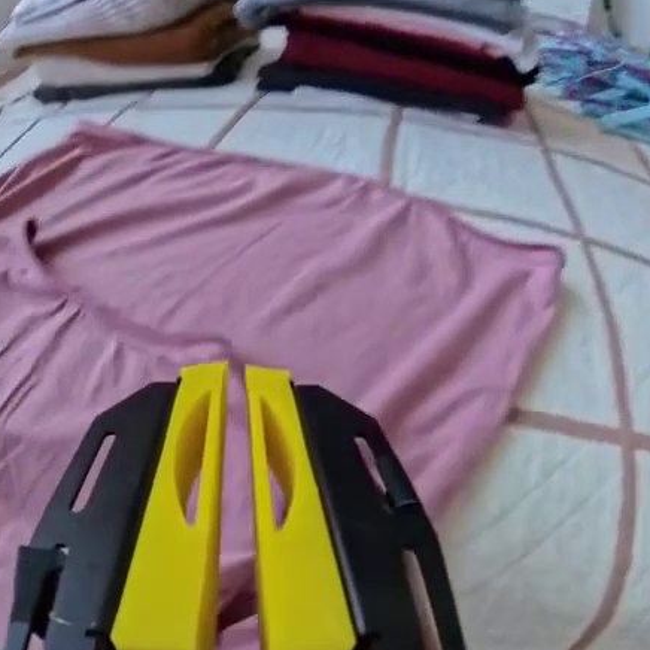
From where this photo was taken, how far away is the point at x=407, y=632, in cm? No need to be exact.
I'd say 6 cm.

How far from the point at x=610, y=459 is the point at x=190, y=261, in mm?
Estimated: 315 mm.

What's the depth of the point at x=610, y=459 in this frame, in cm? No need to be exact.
It's 23 cm away.

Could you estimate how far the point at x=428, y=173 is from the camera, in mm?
I'd say 411 mm.

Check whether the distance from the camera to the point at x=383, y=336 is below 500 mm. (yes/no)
Yes.

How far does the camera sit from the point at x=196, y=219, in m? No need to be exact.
Around 0.34 m.

